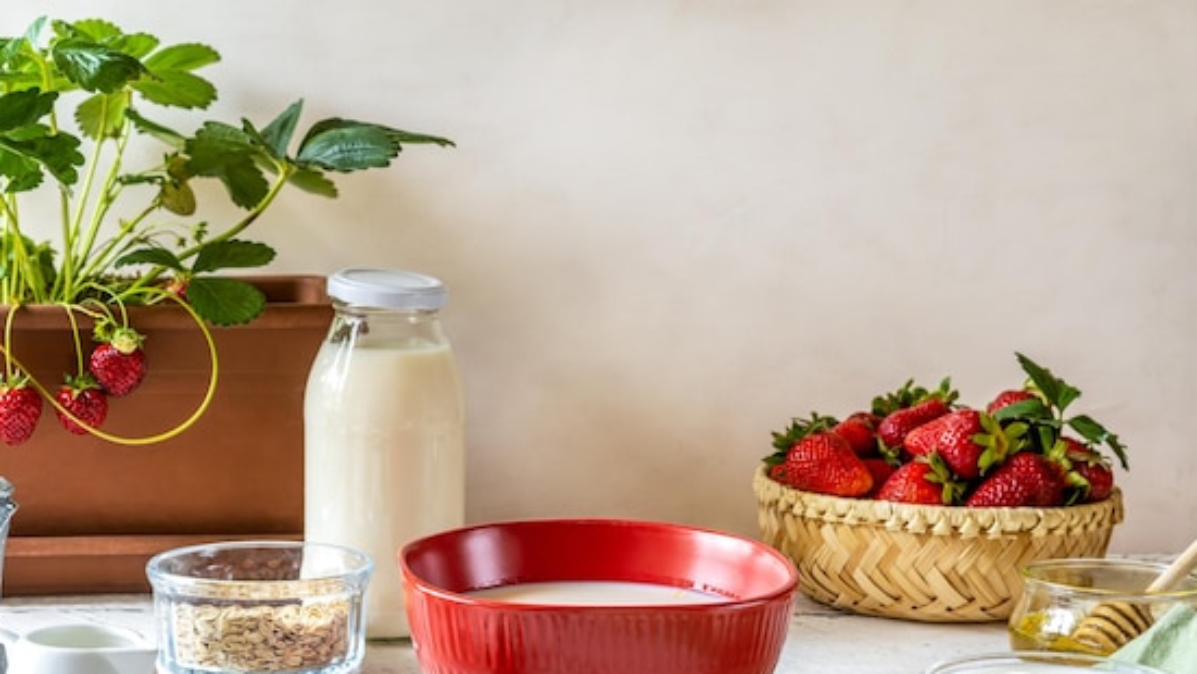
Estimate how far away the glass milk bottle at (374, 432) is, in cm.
175.6
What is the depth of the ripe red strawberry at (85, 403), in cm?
177.2
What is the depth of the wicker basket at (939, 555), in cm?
179.8
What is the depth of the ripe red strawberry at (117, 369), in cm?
176.8
